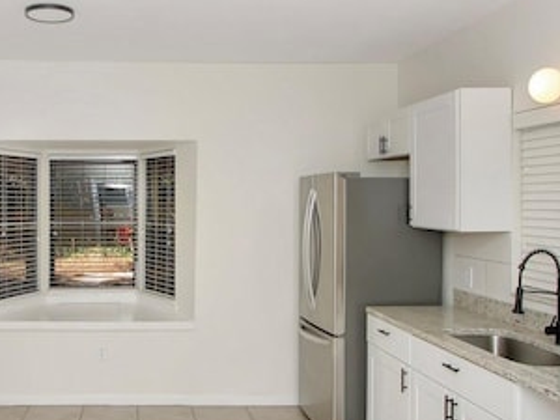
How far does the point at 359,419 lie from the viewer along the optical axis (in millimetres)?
4306

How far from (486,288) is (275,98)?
2.09 metres

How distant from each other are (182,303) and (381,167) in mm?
1857

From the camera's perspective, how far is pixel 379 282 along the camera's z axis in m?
4.35

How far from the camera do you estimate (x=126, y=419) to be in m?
4.61

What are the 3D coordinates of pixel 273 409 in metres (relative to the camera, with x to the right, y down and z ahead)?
(-0.05, 1.50, 5.01)

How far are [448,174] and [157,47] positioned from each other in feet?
6.72

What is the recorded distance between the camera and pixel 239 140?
5125 millimetres

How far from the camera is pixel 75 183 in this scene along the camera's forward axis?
19.0 ft

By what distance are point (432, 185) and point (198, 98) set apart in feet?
6.28

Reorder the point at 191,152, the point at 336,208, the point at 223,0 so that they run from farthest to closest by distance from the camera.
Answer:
1. the point at 191,152
2. the point at 336,208
3. the point at 223,0

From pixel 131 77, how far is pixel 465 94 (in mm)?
2401

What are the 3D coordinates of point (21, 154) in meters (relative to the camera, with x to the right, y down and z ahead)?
(-2.14, -0.47, 5.41)

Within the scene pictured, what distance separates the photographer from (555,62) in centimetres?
350

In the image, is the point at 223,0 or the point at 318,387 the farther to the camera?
the point at 318,387

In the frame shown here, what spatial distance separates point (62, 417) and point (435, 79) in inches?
135

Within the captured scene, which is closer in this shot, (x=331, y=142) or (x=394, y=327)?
(x=394, y=327)

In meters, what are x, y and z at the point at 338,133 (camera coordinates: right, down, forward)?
(0.41, -0.56, 5.26)

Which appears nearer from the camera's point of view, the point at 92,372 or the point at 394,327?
the point at 394,327

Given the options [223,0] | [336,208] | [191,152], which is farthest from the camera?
[191,152]

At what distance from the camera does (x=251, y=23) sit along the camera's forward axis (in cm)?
404

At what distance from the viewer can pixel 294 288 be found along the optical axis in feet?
16.9

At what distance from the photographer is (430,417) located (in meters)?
3.35
